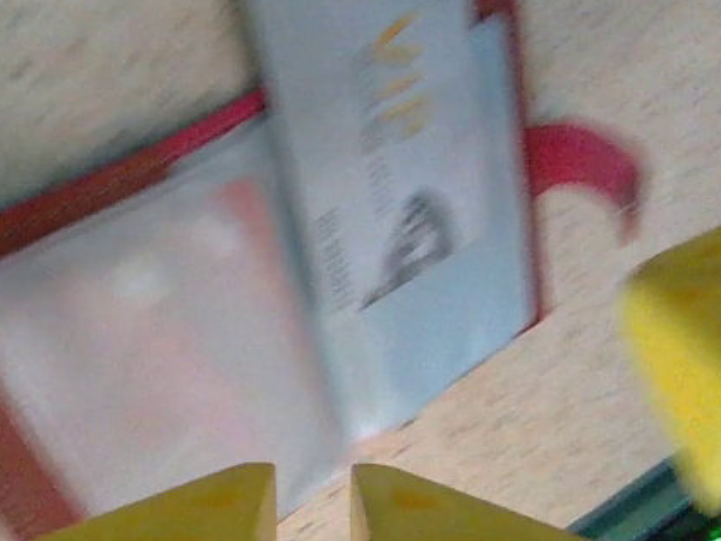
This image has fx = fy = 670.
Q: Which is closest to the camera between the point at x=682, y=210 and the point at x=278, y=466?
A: the point at x=278, y=466
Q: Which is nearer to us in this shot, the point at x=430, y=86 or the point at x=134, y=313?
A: the point at x=134, y=313
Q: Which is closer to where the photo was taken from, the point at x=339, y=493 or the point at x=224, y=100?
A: the point at x=224, y=100
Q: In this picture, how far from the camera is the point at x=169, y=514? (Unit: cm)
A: approximately 7.2 centimeters
